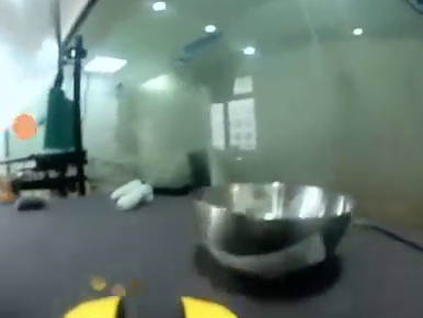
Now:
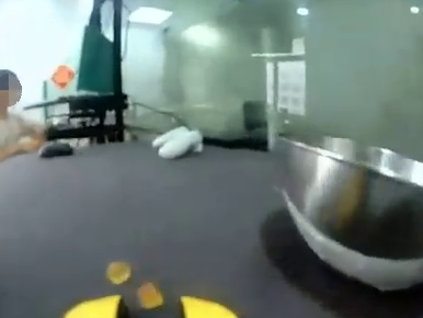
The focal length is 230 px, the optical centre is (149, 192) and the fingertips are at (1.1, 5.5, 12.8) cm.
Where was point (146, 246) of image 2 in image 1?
[113, 270]
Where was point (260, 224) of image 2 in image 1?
[191, 253]
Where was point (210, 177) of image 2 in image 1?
[160, 221]
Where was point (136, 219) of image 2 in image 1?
[104, 255]
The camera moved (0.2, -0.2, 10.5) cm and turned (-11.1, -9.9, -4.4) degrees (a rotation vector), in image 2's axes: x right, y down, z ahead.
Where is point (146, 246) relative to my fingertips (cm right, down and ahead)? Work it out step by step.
Same point in image 1: (113, 270)
Lens distortion: too large to triangulate
Depth ≈ 18.5 cm
Right of the camera = (x − centre x) × depth ÷ focal length = (146 − 149) × 18.5 ÷ 230 = -0.2 cm
Down from the camera = (y − centre y) × depth ÷ focal length = (246 − 192) × 18.5 ÷ 230 = 4.3 cm
From the fingertips = (right, down, depth) − fingertips = (-0.2, 4.3, 18.5) − (1.1, 5.5, 12.8) = (-1.3, -1.2, 5.7) cm
Is that point where the fingertips would close? no
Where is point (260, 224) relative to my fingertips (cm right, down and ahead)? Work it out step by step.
Same point in image 1: (191, 253)
Lens distortion: too large to triangulate
Depth ≈ 21.0 cm
Right of the camera ≈ 11.1 cm
Down from the camera ≈ 3.1 cm
From the fingertips = (right, down, depth) − fingertips = (11.1, 3.1, 21.0) − (1.1, 5.5, 12.8) = (10.0, -2.4, 8.2) cm
Is that point where the fingertips would close? no
